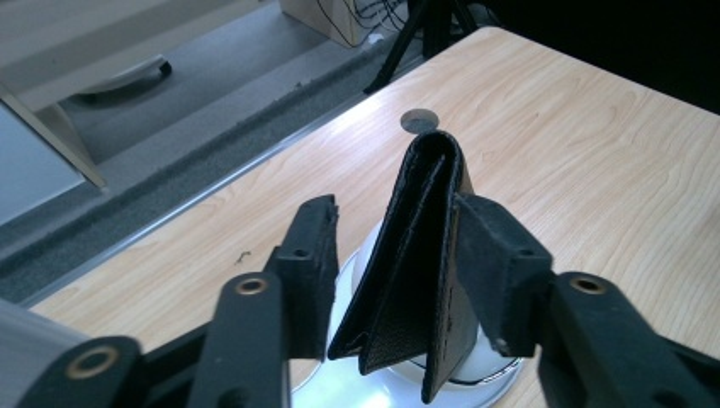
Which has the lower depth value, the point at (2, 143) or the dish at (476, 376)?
The dish at (476, 376)

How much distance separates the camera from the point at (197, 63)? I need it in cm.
166.3 cm

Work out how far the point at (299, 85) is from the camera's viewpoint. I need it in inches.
59.2 in

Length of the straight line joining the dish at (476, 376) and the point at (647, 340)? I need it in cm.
19.6 cm

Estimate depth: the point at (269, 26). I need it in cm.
180.5 cm

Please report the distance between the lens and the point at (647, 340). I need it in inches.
2.1 in

